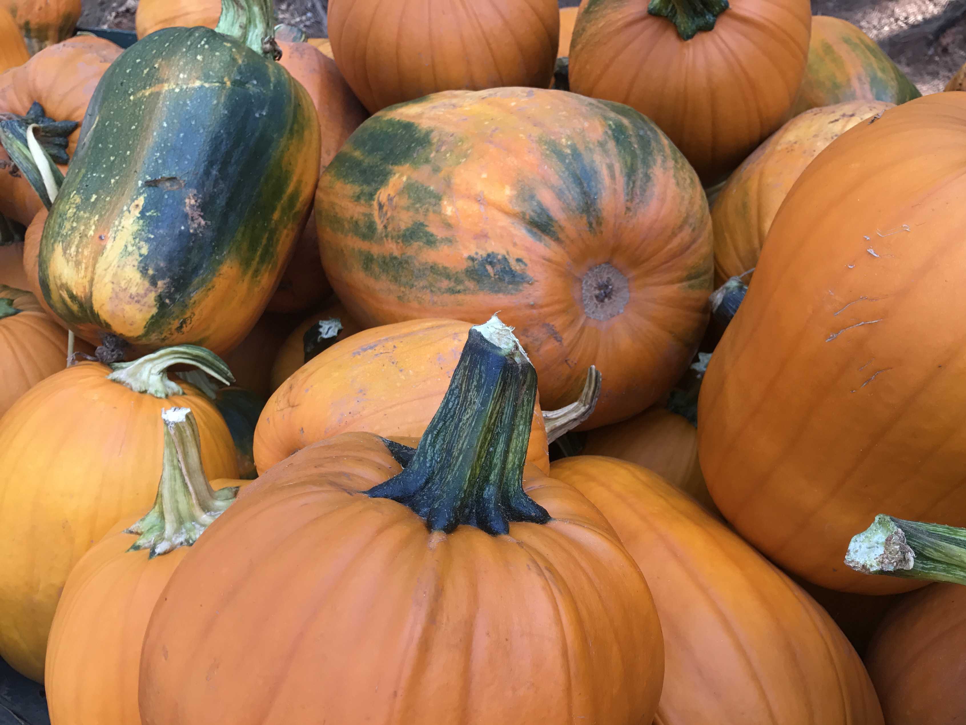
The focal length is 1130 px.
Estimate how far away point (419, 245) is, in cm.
81.2
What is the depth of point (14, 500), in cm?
75.9
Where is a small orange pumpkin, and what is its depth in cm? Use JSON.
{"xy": [372, 389], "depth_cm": 71.7}
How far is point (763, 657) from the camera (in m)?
0.67
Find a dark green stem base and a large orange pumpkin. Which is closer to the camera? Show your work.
Dark green stem base: pixel (476, 441), depth ≈ 54.2 cm
Large orange pumpkin: pixel (526, 233), depth ≈ 79.8 cm
Comparison: 54.2 < 79.8
Answer: dark green stem base
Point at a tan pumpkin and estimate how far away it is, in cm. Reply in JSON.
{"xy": [774, 182], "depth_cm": 90.9}
